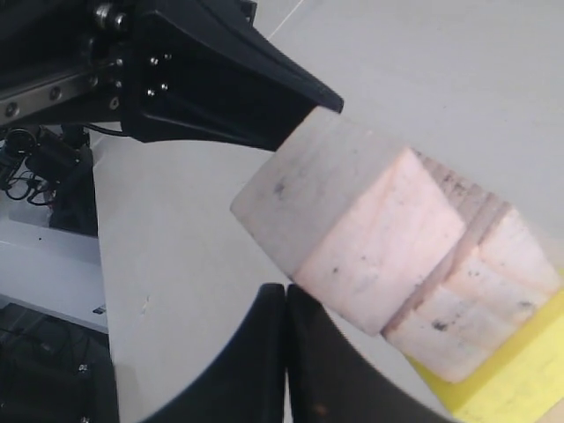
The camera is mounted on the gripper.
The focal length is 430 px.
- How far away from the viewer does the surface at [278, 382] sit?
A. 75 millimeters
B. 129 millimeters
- A.
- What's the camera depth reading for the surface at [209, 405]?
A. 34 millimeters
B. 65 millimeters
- B.
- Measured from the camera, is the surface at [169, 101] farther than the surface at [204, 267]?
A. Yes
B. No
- B.
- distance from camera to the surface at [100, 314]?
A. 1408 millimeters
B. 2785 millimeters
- A.
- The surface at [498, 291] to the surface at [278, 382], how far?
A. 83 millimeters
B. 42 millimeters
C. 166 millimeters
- A.
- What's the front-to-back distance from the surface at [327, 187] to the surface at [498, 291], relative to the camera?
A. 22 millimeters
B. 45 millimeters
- A.
